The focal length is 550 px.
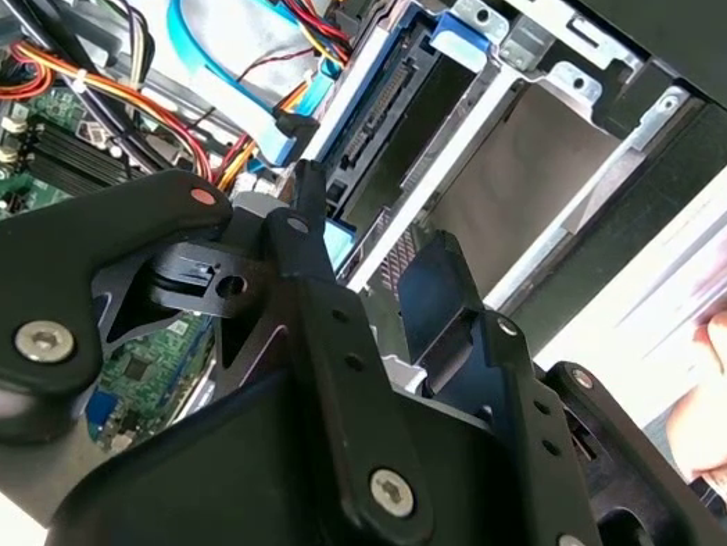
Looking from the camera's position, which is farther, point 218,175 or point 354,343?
point 218,175

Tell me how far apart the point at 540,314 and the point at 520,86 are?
0.554 ft

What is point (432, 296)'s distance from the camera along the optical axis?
140mm

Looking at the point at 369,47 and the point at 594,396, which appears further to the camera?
the point at 369,47

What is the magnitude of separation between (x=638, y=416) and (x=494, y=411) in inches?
16.58

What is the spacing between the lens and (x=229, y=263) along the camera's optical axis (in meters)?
0.10

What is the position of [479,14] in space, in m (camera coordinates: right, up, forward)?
(0.033, 0.073, 0.154)

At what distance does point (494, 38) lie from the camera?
0.515ft

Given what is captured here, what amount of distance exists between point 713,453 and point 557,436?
0.50 meters

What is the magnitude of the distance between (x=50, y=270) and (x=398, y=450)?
2.05 inches

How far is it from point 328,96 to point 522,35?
0.08 meters

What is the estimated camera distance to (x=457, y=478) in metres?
0.08

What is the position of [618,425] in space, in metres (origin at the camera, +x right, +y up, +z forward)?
(0.050, -0.030, 0.111)

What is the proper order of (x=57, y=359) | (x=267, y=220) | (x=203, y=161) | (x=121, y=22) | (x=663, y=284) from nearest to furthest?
1. (x=57, y=359)
2. (x=267, y=220)
3. (x=203, y=161)
4. (x=121, y=22)
5. (x=663, y=284)

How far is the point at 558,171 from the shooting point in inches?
8.50

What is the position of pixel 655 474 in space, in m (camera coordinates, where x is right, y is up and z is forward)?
(0.052, -0.036, 0.102)

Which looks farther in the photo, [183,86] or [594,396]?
[183,86]

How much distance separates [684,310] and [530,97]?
222 mm

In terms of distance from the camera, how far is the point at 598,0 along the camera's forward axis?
0.14m

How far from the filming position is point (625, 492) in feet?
0.34

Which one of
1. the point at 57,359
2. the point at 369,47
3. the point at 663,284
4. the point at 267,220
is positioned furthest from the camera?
the point at 663,284

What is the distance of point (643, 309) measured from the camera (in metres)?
0.41

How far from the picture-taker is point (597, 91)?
16.5cm
